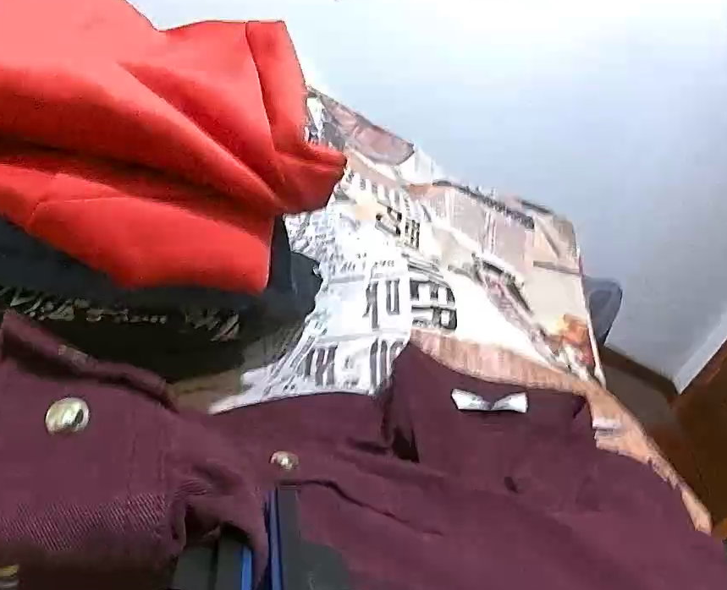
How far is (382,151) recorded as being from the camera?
0.81 metres

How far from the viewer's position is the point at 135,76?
24.8 cm

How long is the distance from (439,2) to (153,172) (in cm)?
135.1

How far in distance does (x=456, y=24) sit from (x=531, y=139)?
0.43 metres

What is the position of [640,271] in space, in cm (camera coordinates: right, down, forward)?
(110.8, -12.9, 186.2)

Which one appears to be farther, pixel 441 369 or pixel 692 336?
pixel 692 336

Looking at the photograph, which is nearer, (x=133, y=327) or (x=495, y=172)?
(x=133, y=327)

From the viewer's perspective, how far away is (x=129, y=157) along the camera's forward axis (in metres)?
0.23

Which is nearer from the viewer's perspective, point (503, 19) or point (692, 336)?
point (503, 19)

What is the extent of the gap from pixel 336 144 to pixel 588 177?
4.034 feet

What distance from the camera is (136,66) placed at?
250 millimetres

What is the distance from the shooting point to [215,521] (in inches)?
3.64

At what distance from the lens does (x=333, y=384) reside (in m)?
0.39

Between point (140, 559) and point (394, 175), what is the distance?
2.451 feet

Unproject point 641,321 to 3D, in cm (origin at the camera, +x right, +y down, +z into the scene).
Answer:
(120.4, 6.8, 201.1)

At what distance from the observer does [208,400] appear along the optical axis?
0.36 meters

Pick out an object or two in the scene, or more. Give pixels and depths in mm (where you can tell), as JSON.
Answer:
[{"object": "red garment", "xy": [90, 165], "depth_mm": 222}, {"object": "cuff", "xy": [58, 478]}]

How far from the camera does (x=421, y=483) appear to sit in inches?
10.95
